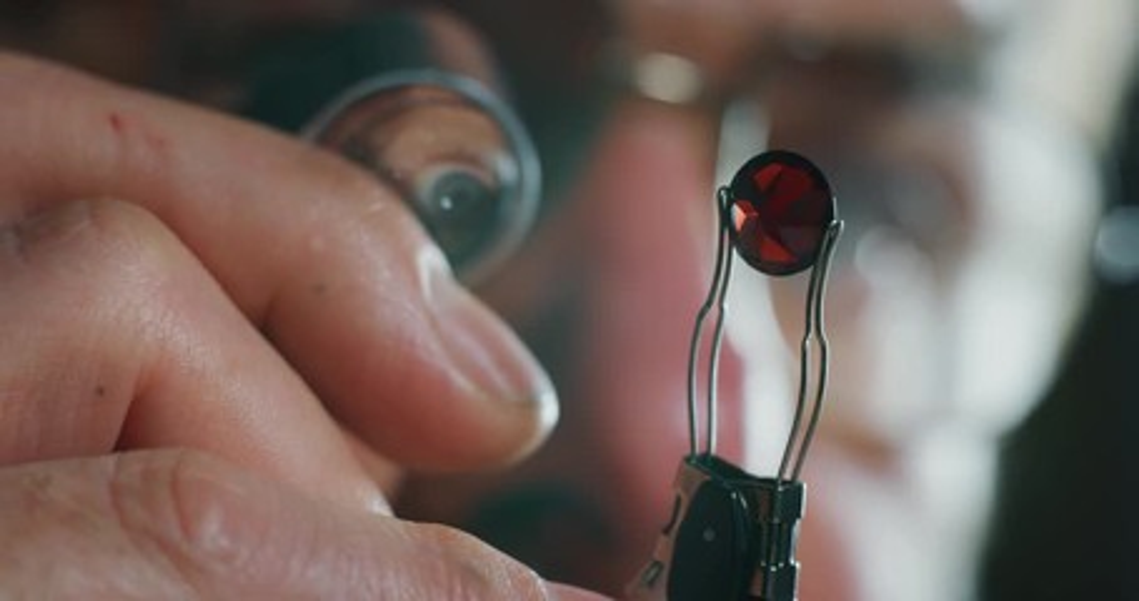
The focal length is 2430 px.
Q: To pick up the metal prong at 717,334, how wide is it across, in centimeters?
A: Maybe 0.2 cm.
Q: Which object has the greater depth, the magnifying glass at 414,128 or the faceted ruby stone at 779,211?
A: the magnifying glass
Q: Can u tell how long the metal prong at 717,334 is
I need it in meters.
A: I'd put the metal prong at 717,334 at 0.020 m.
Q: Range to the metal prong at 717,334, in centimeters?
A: 19.3 cm or so.
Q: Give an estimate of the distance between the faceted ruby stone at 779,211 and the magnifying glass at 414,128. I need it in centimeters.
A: Roughly 5.2 cm.
